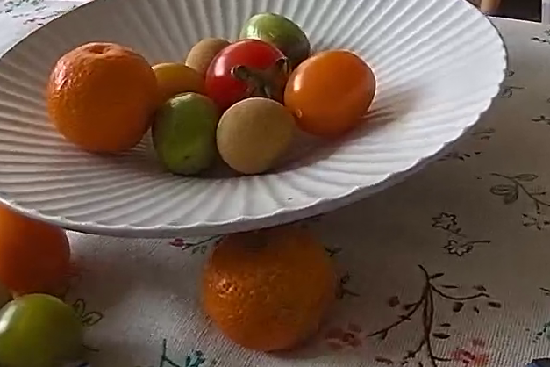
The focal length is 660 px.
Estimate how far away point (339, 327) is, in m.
0.183
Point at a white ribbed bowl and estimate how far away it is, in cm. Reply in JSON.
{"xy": [434, 54], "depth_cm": 24.9}
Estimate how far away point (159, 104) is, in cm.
23.2
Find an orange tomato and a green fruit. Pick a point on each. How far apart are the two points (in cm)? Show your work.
Orange tomato: at (332, 86), depth ≈ 22.6 cm
Green fruit: at (185, 122), depth ≈ 22.7 cm
Difference across the image ≈ 5.3 cm
Depth difference = 22.7 - 22.6 = 0.1 cm
Straight-line distance = √(difference across the image² + depth difference²) = √(5.3² + 0.1²) = 5.3 cm
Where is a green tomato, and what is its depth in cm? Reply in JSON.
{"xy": [34, 332], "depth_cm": 16.6}
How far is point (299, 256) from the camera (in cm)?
17.2
